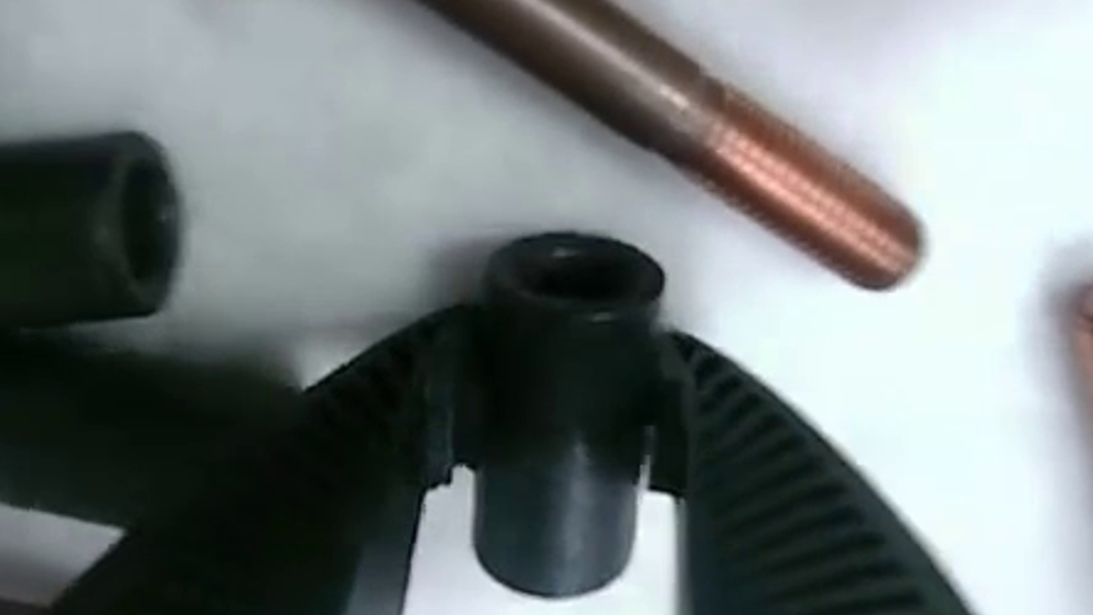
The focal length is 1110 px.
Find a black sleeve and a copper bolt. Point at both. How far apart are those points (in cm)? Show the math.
Black sleeve: at (562, 458), depth ≈ 11.8 cm
Copper bolt: at (542, 20), depth ≈ 10.3 cm
Gap in the image plane ≈ 4.4 cm
Depth gap = 11.8 − 10.3 = 1.5 cm
Distance = √(gap in the image plane² + depth gap²) = √(4.4² + 1.5²) = 4.6 cm
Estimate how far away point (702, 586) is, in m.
0.09
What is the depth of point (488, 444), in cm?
12.2
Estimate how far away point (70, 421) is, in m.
0.12
